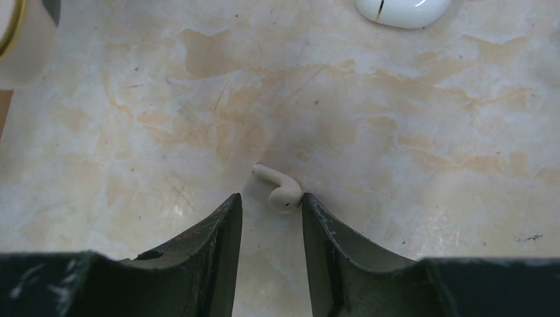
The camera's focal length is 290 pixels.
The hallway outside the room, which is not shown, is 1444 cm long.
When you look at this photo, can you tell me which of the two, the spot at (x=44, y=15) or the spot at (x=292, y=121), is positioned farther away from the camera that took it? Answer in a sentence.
The spot at (x=292, y=121) is the farther one.
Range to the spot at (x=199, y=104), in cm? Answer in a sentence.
Its depth is about 16.4 cm.
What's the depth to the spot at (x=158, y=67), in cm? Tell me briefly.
Somewhere near 16.9 cm.
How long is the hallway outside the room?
1444 cm
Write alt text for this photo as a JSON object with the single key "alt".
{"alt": "Two black gripper fingers reaching for a small white object on a pale, marbled surface"}
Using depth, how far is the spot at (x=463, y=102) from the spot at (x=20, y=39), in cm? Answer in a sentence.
The distance is about 17.2 cm.
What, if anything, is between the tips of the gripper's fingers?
A small white earbud is between the tips of the black fingers.
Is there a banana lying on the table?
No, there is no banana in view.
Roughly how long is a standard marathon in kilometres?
About 42 km
